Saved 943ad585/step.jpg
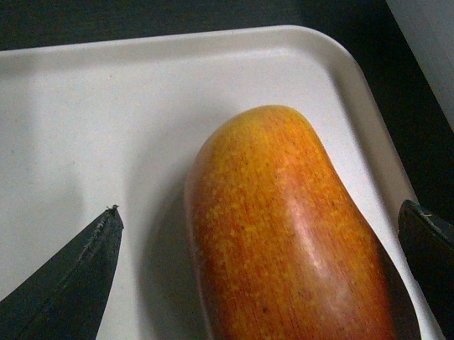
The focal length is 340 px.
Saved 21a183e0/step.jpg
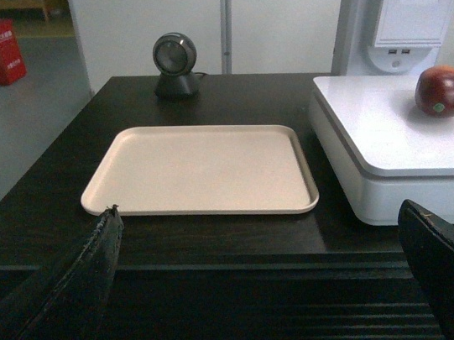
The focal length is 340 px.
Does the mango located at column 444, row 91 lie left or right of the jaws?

right

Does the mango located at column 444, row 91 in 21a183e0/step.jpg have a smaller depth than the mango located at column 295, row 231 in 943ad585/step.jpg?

no

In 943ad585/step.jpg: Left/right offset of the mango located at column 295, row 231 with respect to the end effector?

right 8 millimeters

